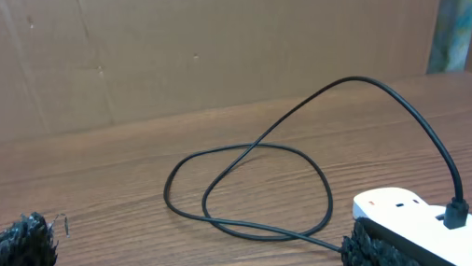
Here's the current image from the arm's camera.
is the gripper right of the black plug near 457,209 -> no
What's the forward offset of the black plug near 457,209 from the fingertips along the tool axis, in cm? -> 4.6 cm
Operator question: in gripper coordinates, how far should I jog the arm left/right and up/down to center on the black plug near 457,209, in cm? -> right: 12.5 cm, down: 3.0 cm
